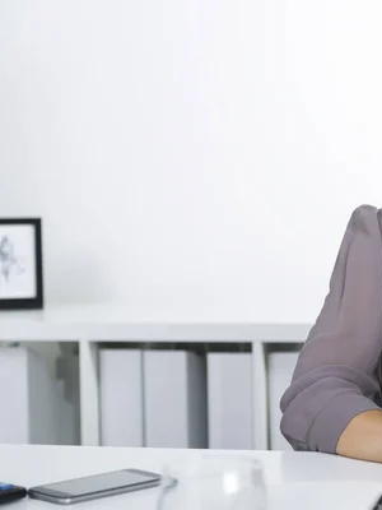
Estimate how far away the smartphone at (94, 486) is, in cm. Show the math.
Edge pixels: (34, 499), (159, 474)
Real span across the line of sight ~ 13.9 cm
Apparent span = sqrt((159 - 34)**2 + (499 - 474)**2) = 127 px
Focal length ~ 1630 px
Depth = focal length * real span / apparent span = 1630 * 13.9 / 127 = 178.4 cm
